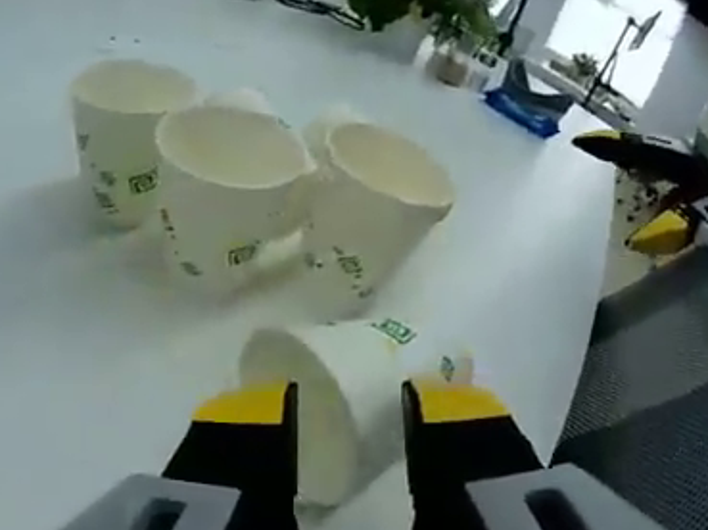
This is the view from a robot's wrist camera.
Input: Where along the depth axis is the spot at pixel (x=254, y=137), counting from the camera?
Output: 19.9 cm
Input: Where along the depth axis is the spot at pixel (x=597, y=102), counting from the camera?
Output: 278.1 cm
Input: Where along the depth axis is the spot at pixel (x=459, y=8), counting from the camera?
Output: 70.2 cm
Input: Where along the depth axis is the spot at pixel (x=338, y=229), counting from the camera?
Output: 19.6 cm
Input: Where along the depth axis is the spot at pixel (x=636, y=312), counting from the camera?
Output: 33.0 cm
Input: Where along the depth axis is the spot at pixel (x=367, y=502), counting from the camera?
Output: 16.7 cm
